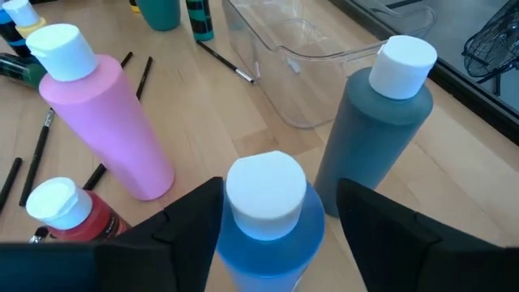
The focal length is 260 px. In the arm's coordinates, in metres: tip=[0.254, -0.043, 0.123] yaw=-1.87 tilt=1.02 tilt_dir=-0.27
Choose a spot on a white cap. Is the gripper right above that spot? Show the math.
White cap: pixel (267, 191)
Where the gripper would land: (283, 188)
Gap right in the image ≈ -0.007 m
Gap up in the image ≈ -0.012 m
Image right, in the arm's axes = (cos(yaw), sin(yaw)) = (cos(-1.87), sin(-1.87)) = (-0.295, -0.956)
Image up, in the arm's axes = (-sin(yaw), cos(yaw)) = (0.956, -0.295)
Move = gap right * image right + gap up * image up = -0.007 * (-0.295, -0.956) + (-0.012) * (0.956, -0.295) = (-0.009, 0.010) m
New position = tip + move = (0.254, -0.043) + (-0.009, 0.010) = (0.245, -0.033) m
Length of the move = sqrt((-0.009)^2 + 0.010^2) = 0.013 m
Lined up (within 0.02 m)? 0.013 < 0.02, so yes
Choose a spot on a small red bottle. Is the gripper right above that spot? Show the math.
Small red bottle: pixel (66, 212)
Where the gripper would land: (283, 188)
Gap right in the image ≈ -0.128 m
Gap up in the image ≈ 0.010 m (measured in the arm's xy plane; from this camera angle, the point appears below the landing spot)
Image right, in the arm's axes = (cos(yaw), sin(yaw)) = (cos(-1.87), sin(-1.87)) = (-0.295, -0.956)
Image up, in the arm's axes = (-sin(yaw), cos(yaw)) = (0.956, -0.295)
Move = gap right * image right + gap up * image up = -0.128 * (-0.295, -0.956) + 0.010 * (0.956, -0.295) = (0.047, 0.119) m
New position = tip + move = (0.254, -0.043) + (0.047, 0.119) = (0.301, 0.076) m
Length of the move = sqrt(0.047^2 + 0.119^2) = 0.128 m
Lined up (within 0.02 m)? 0.128 >= 0.02, so no
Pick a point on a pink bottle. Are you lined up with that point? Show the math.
Pink bottle: pixel (106, 130)
Where the gripper would land: (283, 188)
Gap right in the image ≈ -0.115 m
Gap up in the image ≈ 0.062 m
Image right, in the arm's axes = (cos(yaw), sin(yaw)) = (cos(-1.87), sin(-1.87)) = (-0.295, -0.956)
Image up, in the arm's axes = (-sin(yaw), cos(yaw)) = (0.956, -0.295)
Move = gap right * image right + gap up * image up = -0.115 * (-0.295, -0.956) + 0.062 * (0.956, -0.295) = (0.093, 0.092) m
New position = tip + move = (0.254, -0.043) + (0.093, 0.092) = (0.347, 0.049) m
Length of the move = sqrt(0.093^2 + 0.092^2) = 0.131 m
Lined up (within 0.02 m)? 0.131 >= 0.02, so no
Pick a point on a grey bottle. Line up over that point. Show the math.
Grey bottle: pixel (377, 138)
Where the gripper would land: (283, 188)
Gap right in the image ≈ 0.057 m
Gap up in the image ≈ 0.044 m
Image right, in the arm's axes = (cos(yaw), sin(yaw)) = (cos(-1.87), sin(-1.87)) = (-0.295, -0.956)
Image up, in the arm's axes = (-sin(yaw), cos(yaw)) = (0.956, -0.295)
Move = gap right * image right + gap up * image up = 0.057 * (-0.295, -0.956) + 0.044 * (0.956, -0.295) = (0.025, -0.067) m
New position = tip + move = (0.254, -0.043) + (0.025, -0.067) = (0.279, -0.110) m
Length of the move = sqrt(0.025^2 + (-0.067)^2) = 0.072 m
Lined up to begin with (within 0.02 m)? 0.072 >= 0.02, so no
